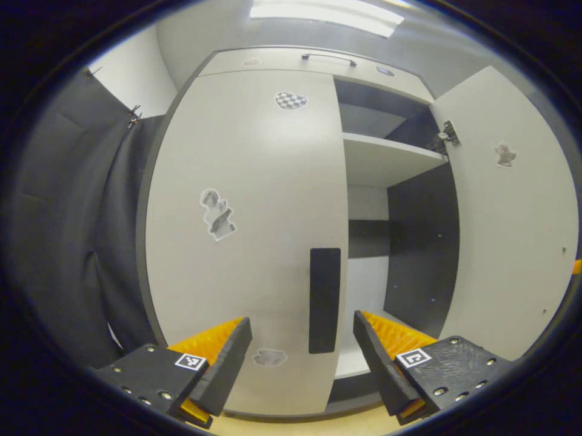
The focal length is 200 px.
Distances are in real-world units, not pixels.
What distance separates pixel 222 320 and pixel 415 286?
0.45m

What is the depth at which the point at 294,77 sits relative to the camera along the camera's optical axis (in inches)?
10.06

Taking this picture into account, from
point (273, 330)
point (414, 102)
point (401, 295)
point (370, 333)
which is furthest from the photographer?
point (401, 295)

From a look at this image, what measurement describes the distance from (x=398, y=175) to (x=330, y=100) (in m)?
0.27

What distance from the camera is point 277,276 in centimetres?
22.0

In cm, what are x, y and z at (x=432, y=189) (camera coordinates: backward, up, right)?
(-34.2, 7.4, 31.2)

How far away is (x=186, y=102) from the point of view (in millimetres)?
229

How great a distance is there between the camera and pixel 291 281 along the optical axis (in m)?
0.22

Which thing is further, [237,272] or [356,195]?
[356,195]

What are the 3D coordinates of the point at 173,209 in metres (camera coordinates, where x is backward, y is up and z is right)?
(-0.211, 0.012, -0.148)

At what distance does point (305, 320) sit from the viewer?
21.8cm

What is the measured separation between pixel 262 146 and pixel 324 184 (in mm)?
97

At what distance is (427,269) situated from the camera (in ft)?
1.17

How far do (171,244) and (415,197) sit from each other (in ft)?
1.65

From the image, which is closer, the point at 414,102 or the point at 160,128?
the point at 160,128

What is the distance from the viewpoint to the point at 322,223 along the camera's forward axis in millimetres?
232

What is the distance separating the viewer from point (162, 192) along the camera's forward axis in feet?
0.69

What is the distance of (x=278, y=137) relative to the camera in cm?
23.4

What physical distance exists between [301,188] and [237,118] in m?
0.15

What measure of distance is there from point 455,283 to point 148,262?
531mm

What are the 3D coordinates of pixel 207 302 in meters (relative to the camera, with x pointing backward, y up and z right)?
(-0.207, -0.120, -0.107)

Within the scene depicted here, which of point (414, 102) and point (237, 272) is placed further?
point (414, 102)

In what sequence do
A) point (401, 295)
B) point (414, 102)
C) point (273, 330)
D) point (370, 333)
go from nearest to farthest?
point (370, 333)
point (273, 330)
point (414, 102)
point (401, 295)
